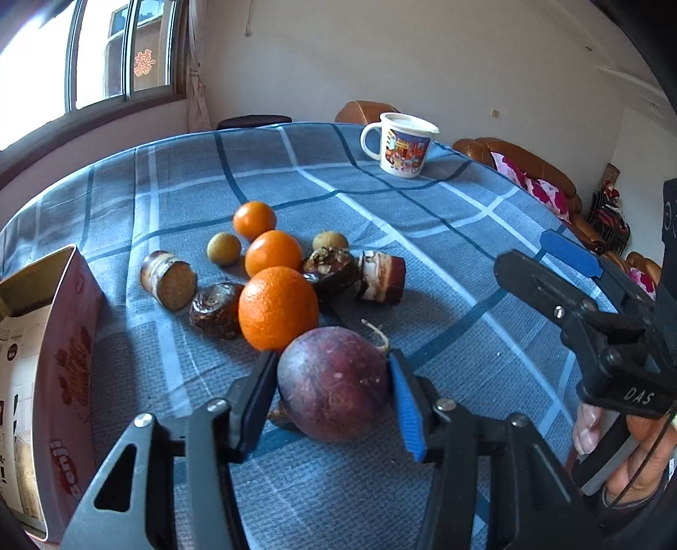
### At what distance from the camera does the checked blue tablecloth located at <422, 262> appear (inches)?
Approximately 8.3 in.

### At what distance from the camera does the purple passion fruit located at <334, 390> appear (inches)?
Approximately 3.4 in.

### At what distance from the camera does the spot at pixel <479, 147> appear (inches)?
Approximately 72.7 in.

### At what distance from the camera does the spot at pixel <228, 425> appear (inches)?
Approximately 2.7 in.

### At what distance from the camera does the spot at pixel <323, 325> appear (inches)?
Approximately 6.4 in.

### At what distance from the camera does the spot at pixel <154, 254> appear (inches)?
Approximately 5.7 in.

